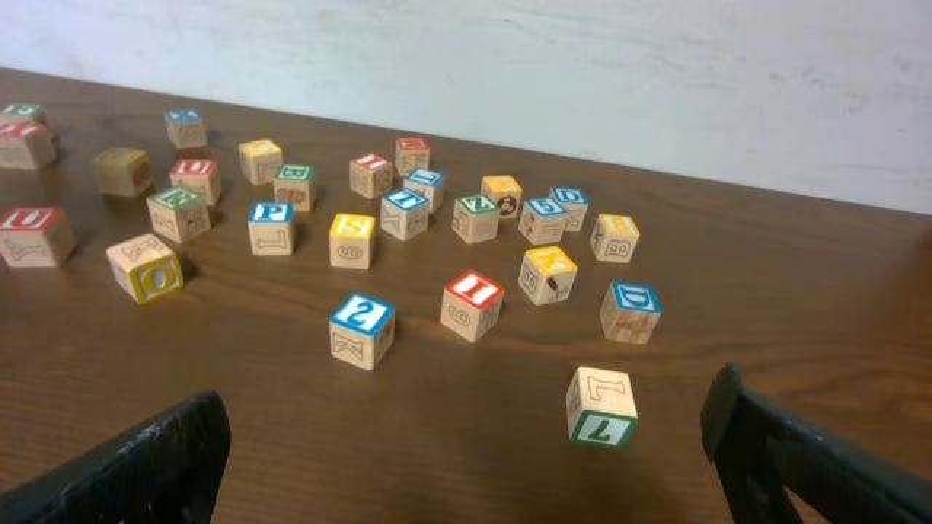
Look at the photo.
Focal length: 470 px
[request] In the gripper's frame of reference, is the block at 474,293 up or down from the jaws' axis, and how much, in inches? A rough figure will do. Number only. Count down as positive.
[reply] 3
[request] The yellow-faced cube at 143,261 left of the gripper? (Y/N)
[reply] Y
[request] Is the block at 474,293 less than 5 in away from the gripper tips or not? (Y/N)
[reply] N
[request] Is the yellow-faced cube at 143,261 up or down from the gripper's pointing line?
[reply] down
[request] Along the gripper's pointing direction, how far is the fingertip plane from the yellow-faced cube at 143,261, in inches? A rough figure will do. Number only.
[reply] 8
